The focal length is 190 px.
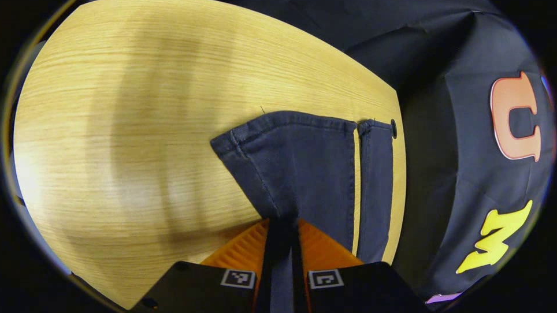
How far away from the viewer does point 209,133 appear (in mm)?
116

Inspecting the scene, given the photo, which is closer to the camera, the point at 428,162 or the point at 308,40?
the point at 308,40

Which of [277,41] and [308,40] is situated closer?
[277,41]

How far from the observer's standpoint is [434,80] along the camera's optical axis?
0.363m

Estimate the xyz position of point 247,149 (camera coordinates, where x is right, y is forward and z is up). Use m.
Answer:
(-0.022, 0.128, 0.006)

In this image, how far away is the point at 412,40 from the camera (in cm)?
37.0

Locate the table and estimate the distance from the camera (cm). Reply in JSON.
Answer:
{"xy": [138, 110], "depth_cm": 8.3}

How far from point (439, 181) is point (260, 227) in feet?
1.861

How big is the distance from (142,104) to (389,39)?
2.298 ft

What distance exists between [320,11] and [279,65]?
0.490 metres

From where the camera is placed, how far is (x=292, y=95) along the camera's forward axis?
0.549 feet

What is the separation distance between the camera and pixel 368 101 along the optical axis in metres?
0.293

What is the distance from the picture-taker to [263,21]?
0.470 ft

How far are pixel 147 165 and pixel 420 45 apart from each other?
2.410 ft

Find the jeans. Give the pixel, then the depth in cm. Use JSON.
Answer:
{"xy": [299, 179], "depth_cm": 15.8}

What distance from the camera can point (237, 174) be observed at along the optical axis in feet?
0.415

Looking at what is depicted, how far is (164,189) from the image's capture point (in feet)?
0.311

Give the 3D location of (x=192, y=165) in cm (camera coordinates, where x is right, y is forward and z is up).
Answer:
(-5.4, 10.8, -0.7)
